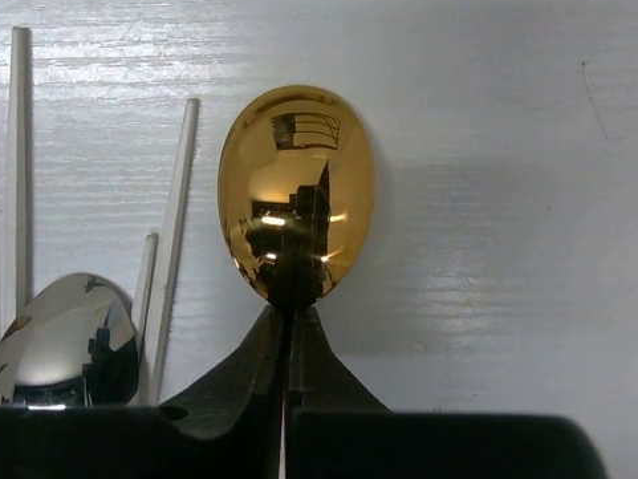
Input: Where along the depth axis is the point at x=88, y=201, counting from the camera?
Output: 14.0 centimeters
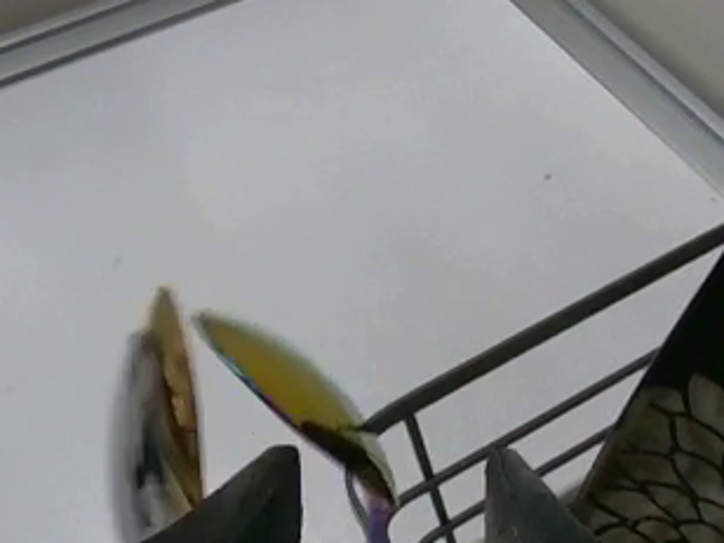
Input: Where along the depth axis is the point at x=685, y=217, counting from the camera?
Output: 46.1 centimeters
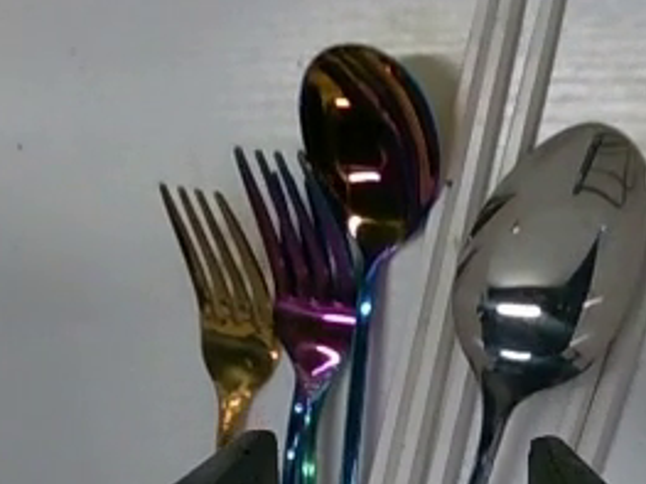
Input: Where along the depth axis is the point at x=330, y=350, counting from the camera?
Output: 26.9 centimeters
